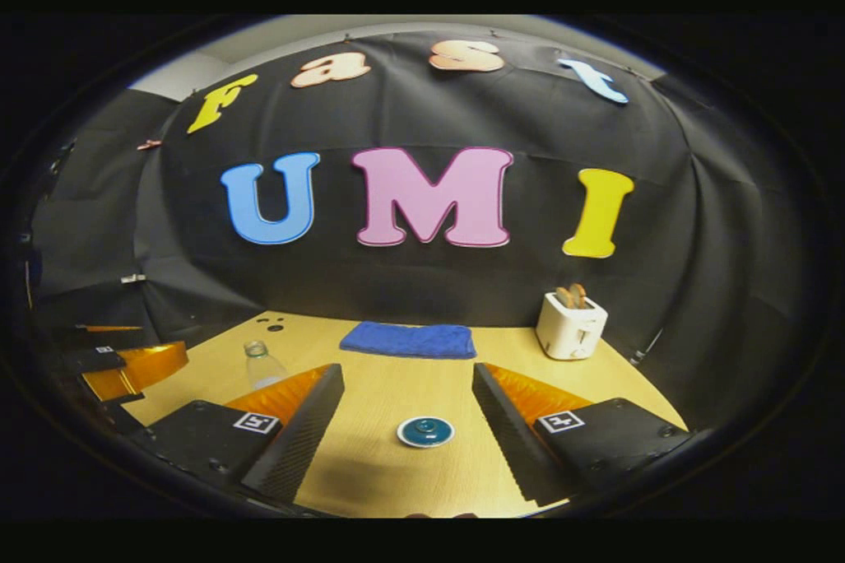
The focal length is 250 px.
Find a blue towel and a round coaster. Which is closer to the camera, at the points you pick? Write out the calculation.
Blue towel: at (441, 341), depth ≈ 67.8 cm
Round coaster: at (426, 432), depth ≈ 34.6 cm
Depths: 34.6 < 67.8
Closer to the camera: round coaster
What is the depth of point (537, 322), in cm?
67.1
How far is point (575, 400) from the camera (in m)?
0.08
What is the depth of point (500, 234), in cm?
56.4
